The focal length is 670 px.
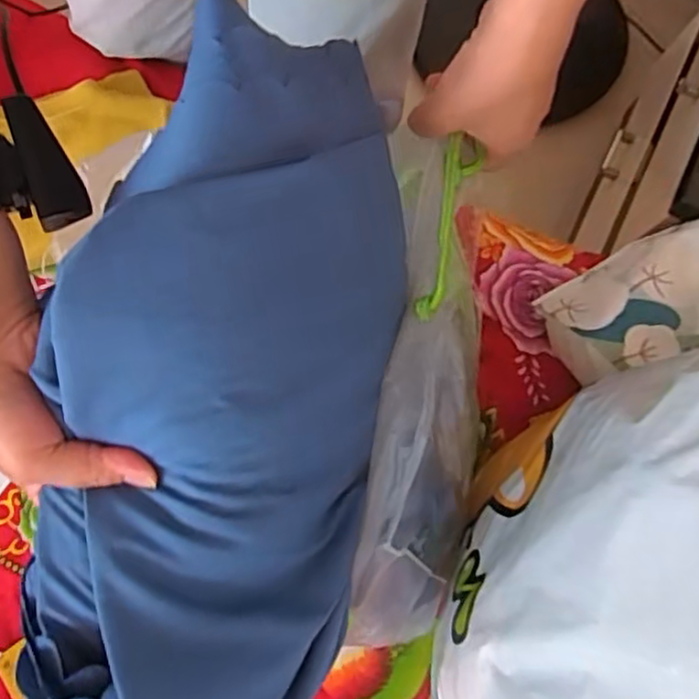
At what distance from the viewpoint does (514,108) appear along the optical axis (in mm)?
385

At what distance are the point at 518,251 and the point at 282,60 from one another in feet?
1.232

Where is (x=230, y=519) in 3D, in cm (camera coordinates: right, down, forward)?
(-6.2, 8.2, 33.3)

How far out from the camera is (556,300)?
58.7cm

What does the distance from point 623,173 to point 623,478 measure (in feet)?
2.326

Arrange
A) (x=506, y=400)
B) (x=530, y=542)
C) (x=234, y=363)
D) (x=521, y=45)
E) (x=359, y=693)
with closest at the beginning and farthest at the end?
1. (x=234, y=363)
2. (x=521, y=45)
3. (x=530, y=542)
4. (x=359, y=693)
5. (x=506, y=400)

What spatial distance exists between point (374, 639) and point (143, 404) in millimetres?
253

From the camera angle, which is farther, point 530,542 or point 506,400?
point 506,400

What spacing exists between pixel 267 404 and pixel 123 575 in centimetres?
10.5

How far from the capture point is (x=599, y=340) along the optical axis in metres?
0.538

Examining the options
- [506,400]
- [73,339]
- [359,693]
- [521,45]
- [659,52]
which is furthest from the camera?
[659,52]

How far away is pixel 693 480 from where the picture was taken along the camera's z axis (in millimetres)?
298

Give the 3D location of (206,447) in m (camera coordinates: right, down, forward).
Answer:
(-0.071, 0.046, 0.319)

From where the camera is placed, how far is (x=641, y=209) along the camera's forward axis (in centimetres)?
79.2

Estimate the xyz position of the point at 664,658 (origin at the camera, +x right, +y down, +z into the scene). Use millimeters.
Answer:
(122, 122, 301)

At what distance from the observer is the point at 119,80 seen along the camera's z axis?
2.071ft

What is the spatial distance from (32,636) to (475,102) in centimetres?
36.6

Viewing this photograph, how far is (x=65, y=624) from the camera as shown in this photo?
1.041 feet

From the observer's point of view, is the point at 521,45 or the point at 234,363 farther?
the point at 521,45

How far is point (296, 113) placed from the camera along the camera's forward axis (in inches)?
12.50

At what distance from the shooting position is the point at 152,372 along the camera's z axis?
296 millimetres

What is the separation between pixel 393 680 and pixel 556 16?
0.468 metres

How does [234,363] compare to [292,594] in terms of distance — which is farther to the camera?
[292,594]
